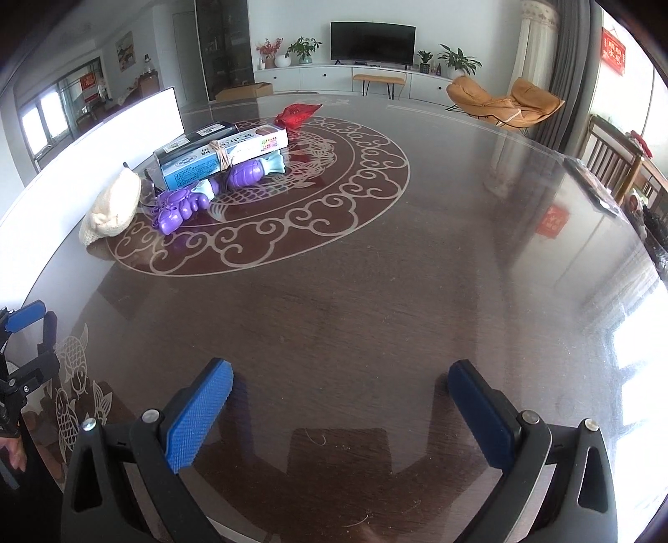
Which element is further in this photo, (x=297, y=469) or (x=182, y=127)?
(x=182, y=127)

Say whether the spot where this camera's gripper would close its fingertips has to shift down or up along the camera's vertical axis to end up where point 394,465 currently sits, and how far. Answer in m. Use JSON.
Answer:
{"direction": "down", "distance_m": 0.037}

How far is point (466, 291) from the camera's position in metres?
0.14

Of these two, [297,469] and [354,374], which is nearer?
[297,469]

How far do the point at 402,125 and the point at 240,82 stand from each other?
3.37 metres

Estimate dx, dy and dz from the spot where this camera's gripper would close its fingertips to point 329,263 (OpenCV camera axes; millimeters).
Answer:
(-5, -50, 19)

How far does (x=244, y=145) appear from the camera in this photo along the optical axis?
219 mm

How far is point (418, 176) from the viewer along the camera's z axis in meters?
0.21

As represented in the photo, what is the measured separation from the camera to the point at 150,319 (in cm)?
12.5

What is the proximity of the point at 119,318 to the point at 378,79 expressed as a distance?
265.7 centimetres

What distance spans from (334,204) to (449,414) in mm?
155

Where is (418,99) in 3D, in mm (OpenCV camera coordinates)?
(821, -1887, 1977)

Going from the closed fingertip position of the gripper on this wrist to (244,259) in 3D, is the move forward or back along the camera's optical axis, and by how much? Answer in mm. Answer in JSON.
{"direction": "forward", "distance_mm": 22}

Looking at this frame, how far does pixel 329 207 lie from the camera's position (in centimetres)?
18.1

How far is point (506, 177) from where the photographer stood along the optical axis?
231mm

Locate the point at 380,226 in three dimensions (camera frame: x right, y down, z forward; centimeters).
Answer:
(3.0, -4.1, 16.8)

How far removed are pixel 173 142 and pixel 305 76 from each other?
284.1 cm

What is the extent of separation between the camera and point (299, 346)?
11.8 centimetres

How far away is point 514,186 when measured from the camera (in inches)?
8.63

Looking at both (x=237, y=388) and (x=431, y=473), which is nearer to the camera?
(x=431, y=473)

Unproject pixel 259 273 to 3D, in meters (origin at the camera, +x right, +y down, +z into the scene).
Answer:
(-0.045, -0.007, 0.145)

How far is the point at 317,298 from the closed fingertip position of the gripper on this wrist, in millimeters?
33

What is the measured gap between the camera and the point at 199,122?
379 mm

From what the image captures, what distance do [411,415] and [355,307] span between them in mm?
61

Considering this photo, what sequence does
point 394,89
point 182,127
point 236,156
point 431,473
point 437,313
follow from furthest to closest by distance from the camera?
1. point 394,89
2. point 182,127
3. point 236,156
4. point 437,313
5. point 431,473

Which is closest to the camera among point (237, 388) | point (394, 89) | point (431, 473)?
point (431, 473)

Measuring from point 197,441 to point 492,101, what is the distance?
2.03 meters
